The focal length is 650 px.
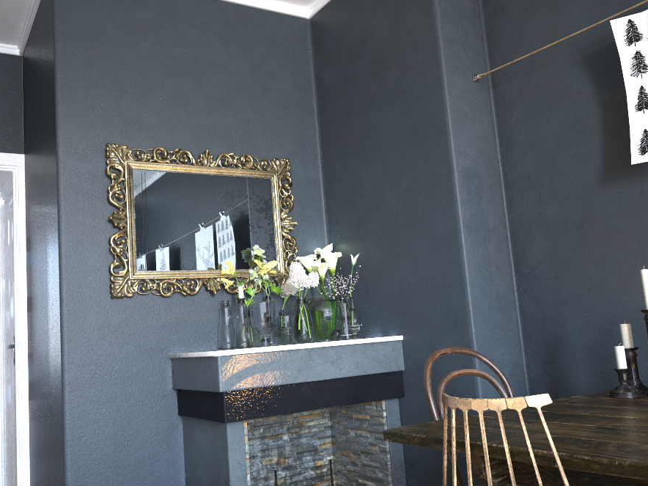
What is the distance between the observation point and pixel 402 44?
3.27m

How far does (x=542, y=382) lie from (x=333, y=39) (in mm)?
2211

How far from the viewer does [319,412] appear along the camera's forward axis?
11.7 feet

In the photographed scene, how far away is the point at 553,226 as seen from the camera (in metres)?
2.85

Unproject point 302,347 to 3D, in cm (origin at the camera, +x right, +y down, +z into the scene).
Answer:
(-10, 47, 293)

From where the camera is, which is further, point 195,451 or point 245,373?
point 195,451

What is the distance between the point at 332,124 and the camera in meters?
3.80

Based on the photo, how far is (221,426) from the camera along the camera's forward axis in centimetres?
280

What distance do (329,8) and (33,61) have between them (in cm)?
176

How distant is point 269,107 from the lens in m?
3.78

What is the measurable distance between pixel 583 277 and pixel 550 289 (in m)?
0.18

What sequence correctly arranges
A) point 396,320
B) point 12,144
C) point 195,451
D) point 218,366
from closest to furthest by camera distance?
point 218,366 < point 195,451 < point 396,320 < point 12,144

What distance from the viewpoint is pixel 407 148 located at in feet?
10.6

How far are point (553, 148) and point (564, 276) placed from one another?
560mm

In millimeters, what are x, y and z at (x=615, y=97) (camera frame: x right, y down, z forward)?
(1156, -579, 2605)

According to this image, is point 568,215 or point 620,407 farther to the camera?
point 568,215

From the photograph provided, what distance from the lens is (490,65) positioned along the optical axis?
317 cm

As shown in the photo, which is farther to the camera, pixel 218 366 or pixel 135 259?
pixel 135 259

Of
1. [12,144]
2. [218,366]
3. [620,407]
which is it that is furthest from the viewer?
[12,144]

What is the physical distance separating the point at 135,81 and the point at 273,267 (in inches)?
48.3

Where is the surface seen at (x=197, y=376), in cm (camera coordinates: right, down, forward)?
(-57, 60, 292)

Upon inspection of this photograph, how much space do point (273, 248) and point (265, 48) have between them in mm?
1200

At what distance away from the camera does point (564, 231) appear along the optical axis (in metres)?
2.80
